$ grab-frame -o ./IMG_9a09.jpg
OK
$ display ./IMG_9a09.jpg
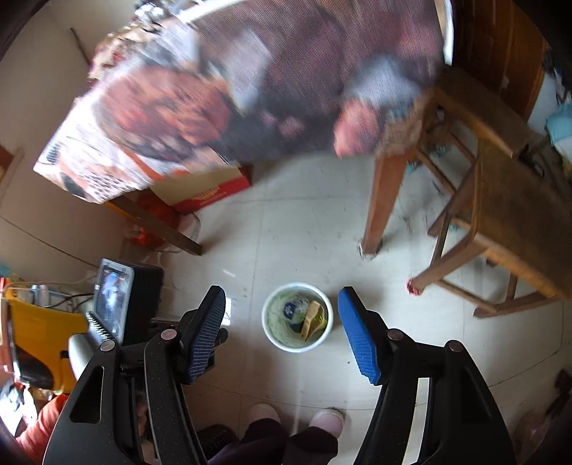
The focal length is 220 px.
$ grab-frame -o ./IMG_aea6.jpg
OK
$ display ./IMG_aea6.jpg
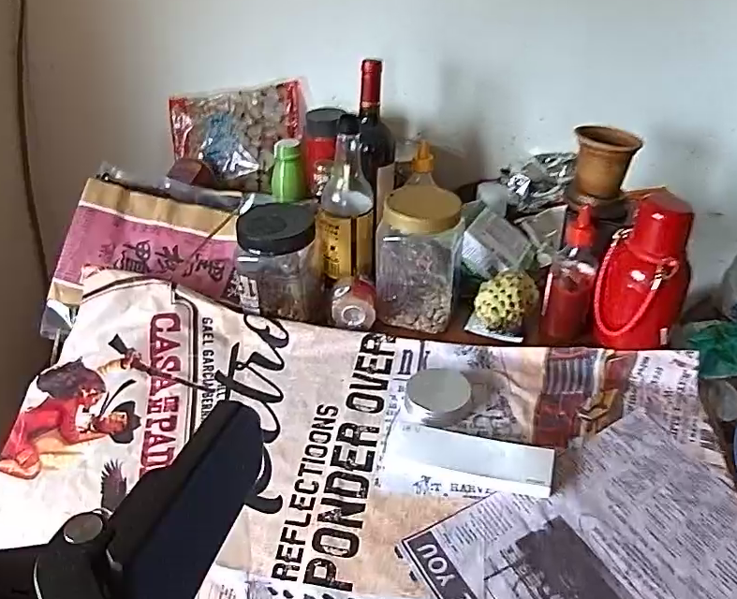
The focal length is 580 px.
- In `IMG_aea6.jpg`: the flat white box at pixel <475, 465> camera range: 50.1cm
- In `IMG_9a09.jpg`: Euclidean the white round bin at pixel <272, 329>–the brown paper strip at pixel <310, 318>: 11.9cm
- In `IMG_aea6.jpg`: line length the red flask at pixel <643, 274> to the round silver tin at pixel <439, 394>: 24.7cm
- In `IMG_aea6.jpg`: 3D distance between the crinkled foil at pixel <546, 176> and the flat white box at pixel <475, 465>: 49.3cm
